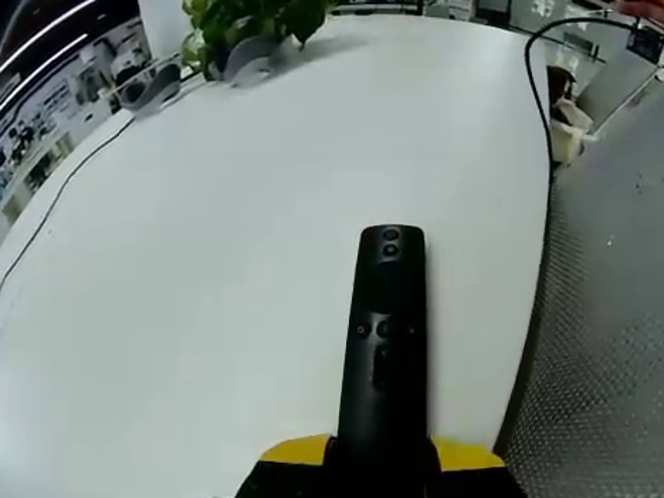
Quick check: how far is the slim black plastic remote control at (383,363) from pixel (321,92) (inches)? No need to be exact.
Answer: Around 14 inches, point to point.
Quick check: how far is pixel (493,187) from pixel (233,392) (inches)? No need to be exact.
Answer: Around 9 inches, point to point.
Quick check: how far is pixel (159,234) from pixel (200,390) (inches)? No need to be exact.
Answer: Around 6 inches, point to point.
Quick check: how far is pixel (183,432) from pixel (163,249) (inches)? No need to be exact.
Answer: Around 6 inches, point to point.
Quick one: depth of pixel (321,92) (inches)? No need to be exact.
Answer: Roughly 14 inches from the viewpoint.
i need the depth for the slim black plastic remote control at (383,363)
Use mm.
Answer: Roughly 111 millimeters.
